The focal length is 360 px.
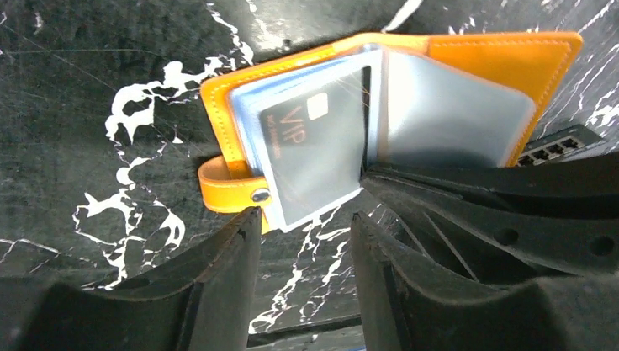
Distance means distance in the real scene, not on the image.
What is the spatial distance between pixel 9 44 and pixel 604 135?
0.418 meters

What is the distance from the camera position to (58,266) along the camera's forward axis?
0.178m

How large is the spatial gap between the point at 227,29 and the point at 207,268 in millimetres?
90

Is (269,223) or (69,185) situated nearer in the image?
(69,185)

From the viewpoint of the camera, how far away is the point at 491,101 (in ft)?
0.466

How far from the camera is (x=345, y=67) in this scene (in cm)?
15.0

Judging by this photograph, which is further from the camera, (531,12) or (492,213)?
(531,12)

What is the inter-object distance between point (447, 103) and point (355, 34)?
5.1 cm

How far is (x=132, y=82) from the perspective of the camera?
0.435ft

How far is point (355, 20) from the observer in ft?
0.493

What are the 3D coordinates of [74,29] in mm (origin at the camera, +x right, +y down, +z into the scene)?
(-75, -47, 114)

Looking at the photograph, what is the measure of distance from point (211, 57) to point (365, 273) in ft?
0.316

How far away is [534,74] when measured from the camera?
15.1 cm

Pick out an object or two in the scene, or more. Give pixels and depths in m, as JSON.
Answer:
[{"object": "black credit card marked VIP", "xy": [309, 131], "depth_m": 0.165}, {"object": "orange card holder", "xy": [497, 55], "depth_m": 0.148}]

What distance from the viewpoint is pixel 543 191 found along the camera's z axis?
0.492ft

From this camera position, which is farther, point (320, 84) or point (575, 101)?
point (575, 101)

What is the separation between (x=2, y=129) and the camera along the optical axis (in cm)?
12.6

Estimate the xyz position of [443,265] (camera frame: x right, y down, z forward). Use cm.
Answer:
(7.0, 4.7, 19.0)
